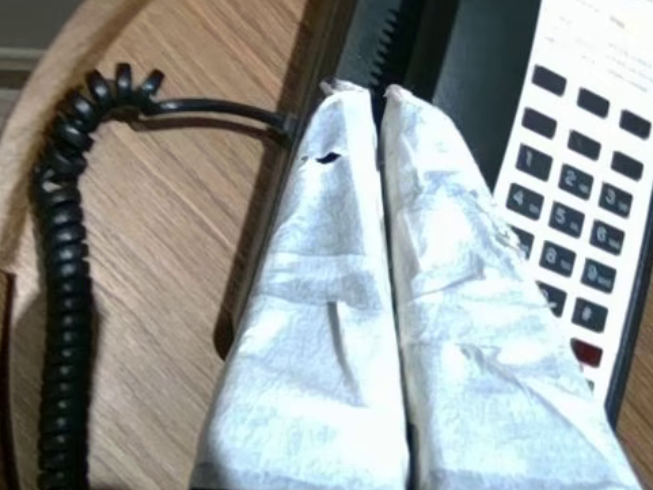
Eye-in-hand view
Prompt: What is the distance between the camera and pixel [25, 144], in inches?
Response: 11

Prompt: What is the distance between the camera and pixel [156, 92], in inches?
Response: 12

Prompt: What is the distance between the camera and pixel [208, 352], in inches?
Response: 12

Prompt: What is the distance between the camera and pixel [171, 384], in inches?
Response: 12

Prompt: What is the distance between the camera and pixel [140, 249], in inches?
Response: 12

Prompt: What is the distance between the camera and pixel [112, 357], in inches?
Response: 12

